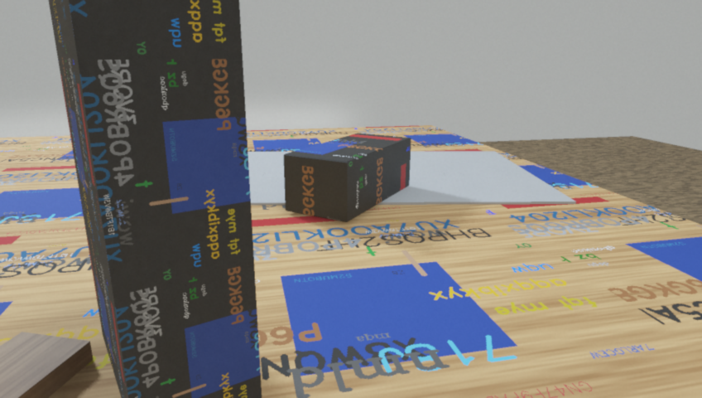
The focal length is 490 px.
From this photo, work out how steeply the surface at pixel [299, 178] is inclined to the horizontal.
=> 90°
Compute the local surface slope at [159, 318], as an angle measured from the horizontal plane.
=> 90°
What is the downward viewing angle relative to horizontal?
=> 17°
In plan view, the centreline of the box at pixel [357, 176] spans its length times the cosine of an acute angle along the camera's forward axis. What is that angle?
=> 29°
